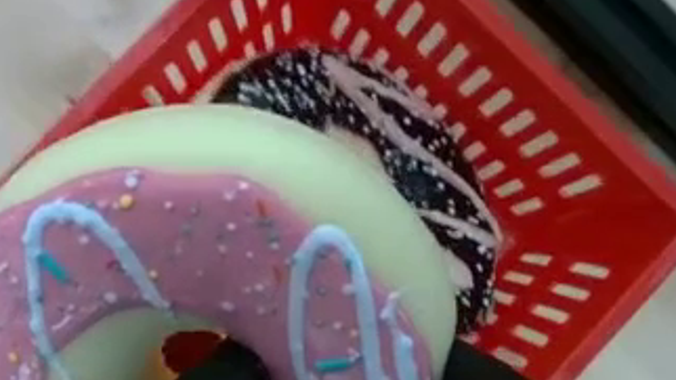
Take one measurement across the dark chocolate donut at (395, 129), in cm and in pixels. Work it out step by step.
True span ≈ 7.2 cm
Edges: (271, 54), (496, 271)
Span in the image = √((496 - 271)² + (271 - 54)²) = 313 px
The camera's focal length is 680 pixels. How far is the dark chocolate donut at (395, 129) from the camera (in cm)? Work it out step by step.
Distance = focal length · true span / span in the image = 680 · 7.2 / 313 = 15.6 cm
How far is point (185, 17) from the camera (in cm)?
14.4
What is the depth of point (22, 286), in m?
0.09
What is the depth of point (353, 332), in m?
0.09
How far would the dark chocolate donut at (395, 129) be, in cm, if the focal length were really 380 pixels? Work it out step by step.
Distance = focal length · true span / span in the image = 380 · 7.2 / 313 = 8.7 cm
